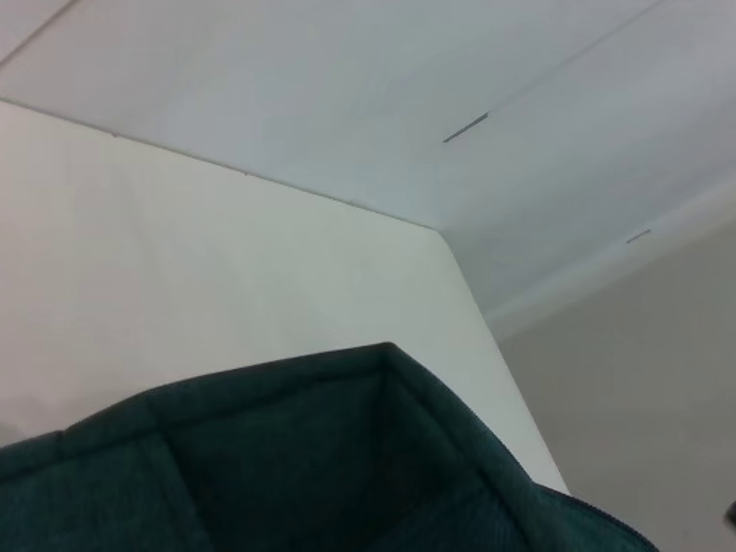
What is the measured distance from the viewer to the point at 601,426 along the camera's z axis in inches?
58.47

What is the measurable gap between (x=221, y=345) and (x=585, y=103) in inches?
15.88

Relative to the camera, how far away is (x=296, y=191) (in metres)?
0.706

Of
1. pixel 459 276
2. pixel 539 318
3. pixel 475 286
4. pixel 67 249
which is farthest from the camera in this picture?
pixel 539 318

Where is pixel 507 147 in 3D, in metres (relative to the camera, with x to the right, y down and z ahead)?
(0.124, -0.114, 0.782)

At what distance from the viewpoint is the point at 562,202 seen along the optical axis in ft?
3.265

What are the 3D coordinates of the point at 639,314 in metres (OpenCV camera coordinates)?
(0.449, 0.064, 1.456)

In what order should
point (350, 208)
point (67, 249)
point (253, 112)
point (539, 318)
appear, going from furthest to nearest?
point (539, 318)
point (350, 208)
point (253, 112)
point (67, 249)

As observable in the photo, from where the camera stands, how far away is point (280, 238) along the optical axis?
2.126ft

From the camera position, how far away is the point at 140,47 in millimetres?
464

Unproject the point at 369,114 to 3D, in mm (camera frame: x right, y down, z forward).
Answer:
(1, -115, 627)

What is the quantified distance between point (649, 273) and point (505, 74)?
0.893 meters

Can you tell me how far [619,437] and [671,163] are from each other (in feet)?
2.047

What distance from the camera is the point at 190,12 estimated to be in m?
0.452

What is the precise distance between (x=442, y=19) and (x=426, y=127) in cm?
14.6

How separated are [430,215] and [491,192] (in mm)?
65

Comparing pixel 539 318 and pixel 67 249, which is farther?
pixel 539 318

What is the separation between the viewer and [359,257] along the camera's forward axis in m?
0.751

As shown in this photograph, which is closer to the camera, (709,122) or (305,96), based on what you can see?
(305,96)

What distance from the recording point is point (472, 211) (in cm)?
92.2

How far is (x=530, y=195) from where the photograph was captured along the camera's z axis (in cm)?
93.5

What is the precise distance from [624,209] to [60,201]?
81.3 cm
